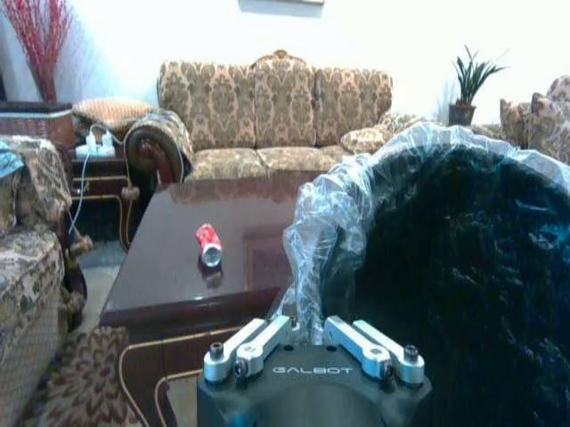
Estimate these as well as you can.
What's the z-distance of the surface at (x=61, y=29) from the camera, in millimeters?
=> About 2198 millimeters.
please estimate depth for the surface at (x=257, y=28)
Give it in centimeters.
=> Close to 259.5 centimeters.
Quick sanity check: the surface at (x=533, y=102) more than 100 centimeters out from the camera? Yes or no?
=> yes
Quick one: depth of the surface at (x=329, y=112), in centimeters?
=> That's 258.4 centimeters.
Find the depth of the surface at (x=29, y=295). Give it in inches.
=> 37.6 inches or so.
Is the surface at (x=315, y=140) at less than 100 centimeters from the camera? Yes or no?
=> no
